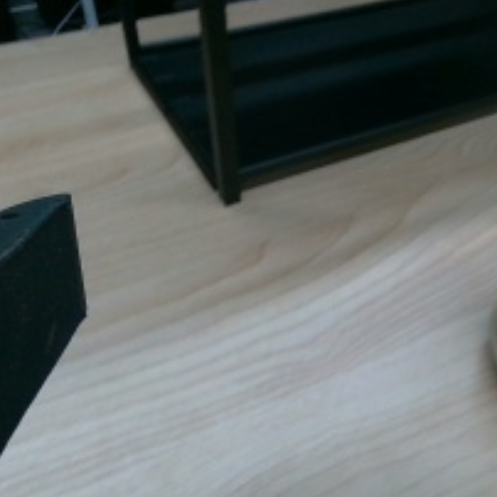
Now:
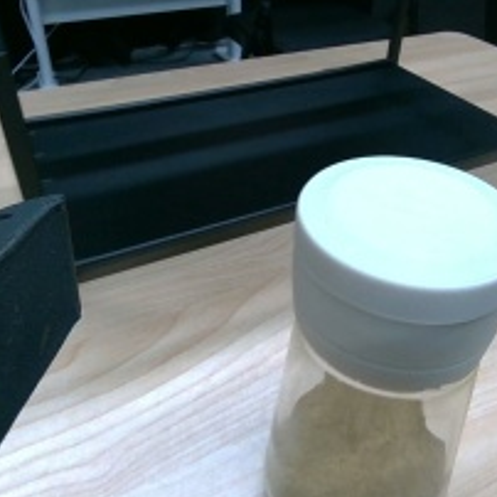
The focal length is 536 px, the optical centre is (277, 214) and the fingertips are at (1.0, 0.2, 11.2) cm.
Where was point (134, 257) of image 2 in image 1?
[296, 163]
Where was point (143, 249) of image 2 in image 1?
[305, 156]
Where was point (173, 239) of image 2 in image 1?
[331, 147]
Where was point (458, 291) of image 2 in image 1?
out of view
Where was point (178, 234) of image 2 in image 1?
[334, 144]
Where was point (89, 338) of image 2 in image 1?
[271, 238]
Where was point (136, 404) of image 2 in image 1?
[337, 294]
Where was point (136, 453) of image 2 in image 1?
[351, 336]
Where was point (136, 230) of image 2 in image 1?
[291, 140]
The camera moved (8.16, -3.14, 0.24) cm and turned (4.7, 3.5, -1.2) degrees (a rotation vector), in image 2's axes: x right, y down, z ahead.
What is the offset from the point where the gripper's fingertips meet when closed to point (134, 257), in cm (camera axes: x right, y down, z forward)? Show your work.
Same point in image 1: (296, 163)
Lens distortion: small
With the camera's turn undone = (296, 163) rotated by (-4.7, -3.5, 1.2) degrees = (264, 207)
Disparity in x = 264 - 134 = 130 px
Pixels from centre = 264 - 277 = -13 px
Depth = (focal length * move right - pixels from centre * move ahead) / disparity = (536 * 8.16 - (-13) * 0.24) / 130 = (4373.76 - (-3.12)) / 130 = 4376.88 / 130 = 33.7 cm
Right of the camera = (x - centre x) * depth / focal length = (134 - 277) * 33.7 / 536 = -9.0 cm
Down from the camera = (y - centre y) * depth / focal length = (257 - 214) * 33.7 / 536 = 2.7 cm
Offset = (right, down, depth) - fingertips = (-9.0, 2.7, 33.7) - (1.0, 0.2, 11.2) = (-10.0, 2.5, 22.5) cm
Is that point where the fingertips would close? no
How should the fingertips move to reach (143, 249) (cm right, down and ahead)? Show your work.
Same point in image 1: (305, 156)
Lens distortion: small
With the camera's turn undone = (305, 156) rotated by (-4.7, -3.5, 1.2) degrees = (273, 201)
Disparity in x = 273 - 143 = 130 px
Pixels from centre = 273 - 277 = -4 px
Depth = (focal length * move right - pixels from centre * move ahead) / disparity = (536 * 8.16 - (-4) * 0.24) / 130 = (4373.76 - (-0.96)) / 130 = 4374.72 / 130 = 33.7 cm
Right of the camera = (x - centre x) * depth / focal length = (143 - 277) * 33.7 / 536 = -8.4 cm
Down from the camera = (y - centre y) * depth / focal length = (249 - 214) * 33.7 / 536 = 2.2 cm
Offset = (right, down, depth) - fingertips = (-8.4, 2.2, 33.7) - (1.0, 0.2, 11.2) = (-9.4, 2.0, 22.5) cm
Is that point where the fingertips would close? no
